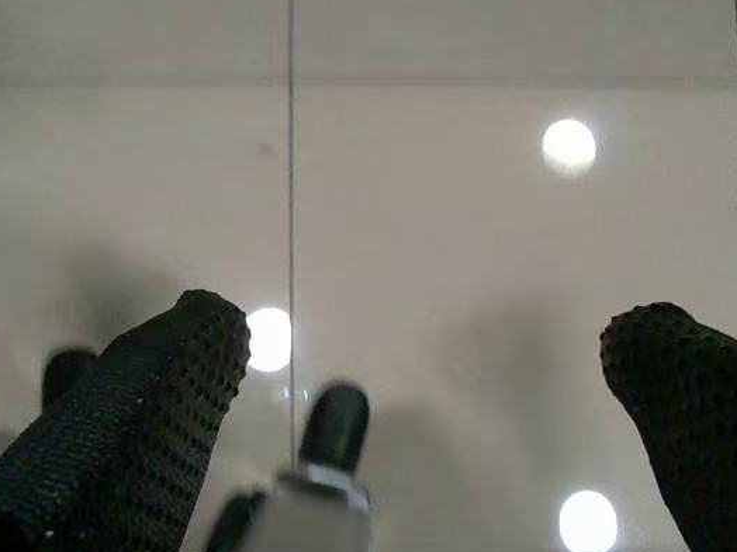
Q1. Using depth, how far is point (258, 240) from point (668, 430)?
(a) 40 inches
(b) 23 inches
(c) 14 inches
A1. b

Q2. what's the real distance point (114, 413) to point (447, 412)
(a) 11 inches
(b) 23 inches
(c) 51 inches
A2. b

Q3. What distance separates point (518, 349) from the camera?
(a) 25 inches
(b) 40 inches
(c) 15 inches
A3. a

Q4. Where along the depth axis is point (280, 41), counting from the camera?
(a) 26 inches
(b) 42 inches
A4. a

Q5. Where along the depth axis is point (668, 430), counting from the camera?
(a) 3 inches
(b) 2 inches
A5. a

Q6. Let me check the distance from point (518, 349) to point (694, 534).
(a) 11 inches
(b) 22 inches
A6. b

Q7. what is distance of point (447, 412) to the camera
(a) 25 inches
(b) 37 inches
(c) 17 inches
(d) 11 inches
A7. a

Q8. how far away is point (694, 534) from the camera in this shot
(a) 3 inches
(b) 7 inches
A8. a

